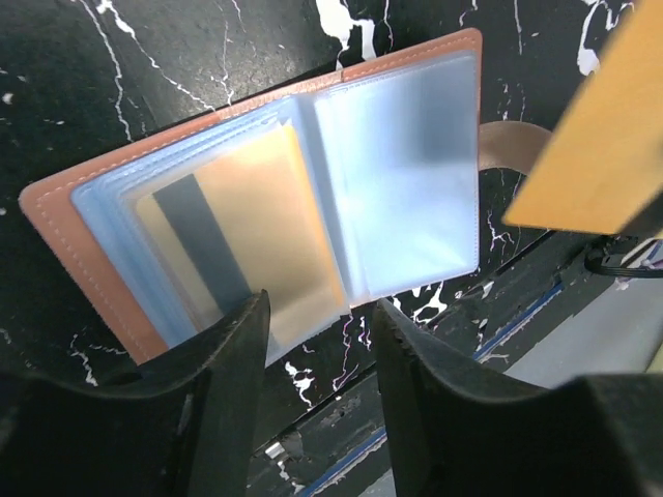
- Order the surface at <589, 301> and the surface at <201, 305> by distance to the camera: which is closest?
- The surface at <201, 305> sits closer.
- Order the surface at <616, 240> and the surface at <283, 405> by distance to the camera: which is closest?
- The surface at <283, 405> sits closer.
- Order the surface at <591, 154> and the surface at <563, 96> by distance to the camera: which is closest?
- The surface at <591, 154> sits closer.
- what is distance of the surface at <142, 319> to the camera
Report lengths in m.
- About 0.135 metres.
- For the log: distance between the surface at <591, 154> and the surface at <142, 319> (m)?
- About 0.140 metres apart.
